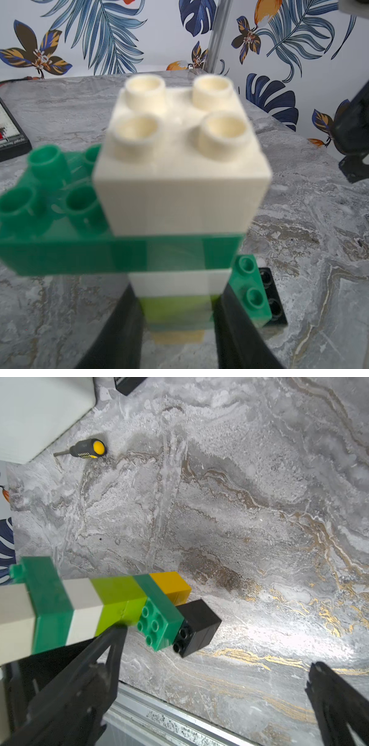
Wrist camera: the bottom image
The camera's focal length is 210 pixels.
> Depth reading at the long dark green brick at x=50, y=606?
That's 5.7 inches.
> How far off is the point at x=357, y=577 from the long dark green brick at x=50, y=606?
Best guess: 9.7 inches.
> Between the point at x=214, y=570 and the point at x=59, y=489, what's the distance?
I'd say 15.9 inches.
